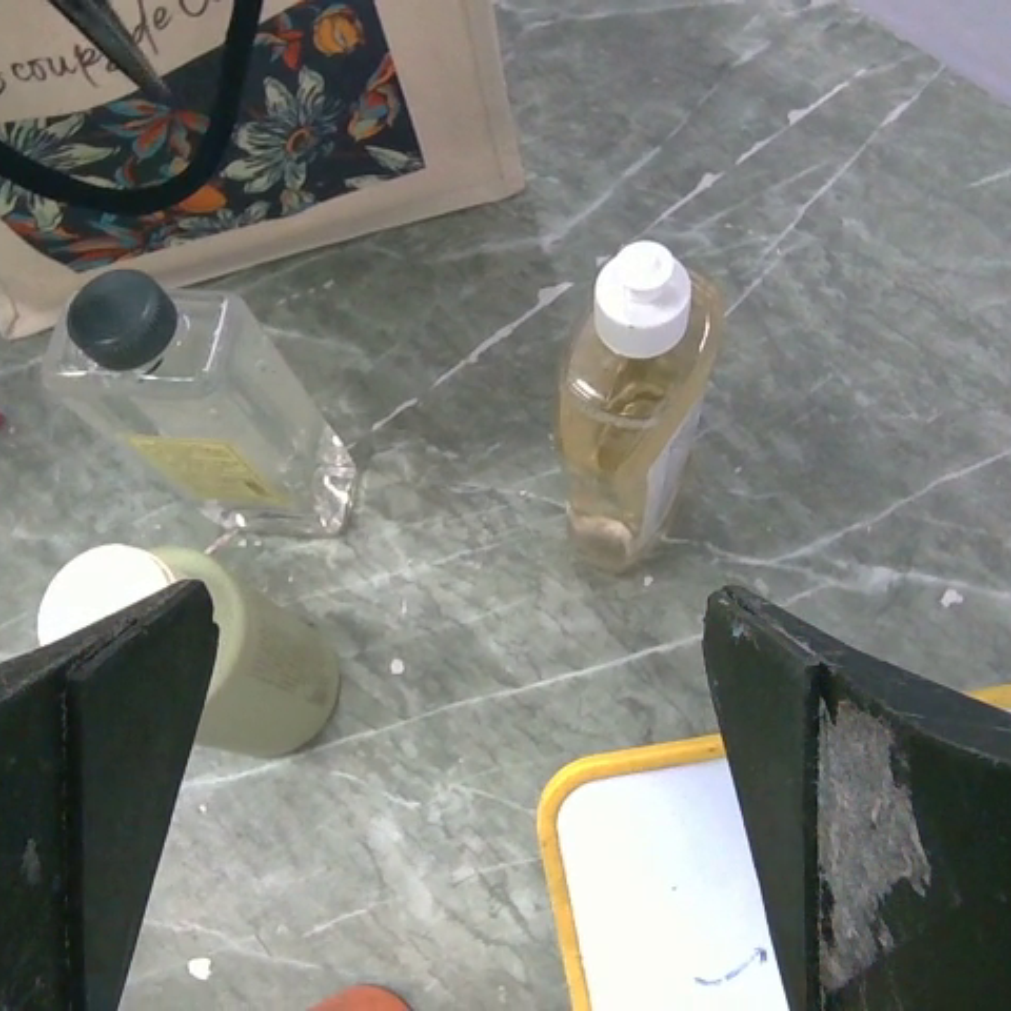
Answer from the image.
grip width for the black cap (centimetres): 4
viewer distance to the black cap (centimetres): 29
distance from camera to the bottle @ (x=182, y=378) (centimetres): 30
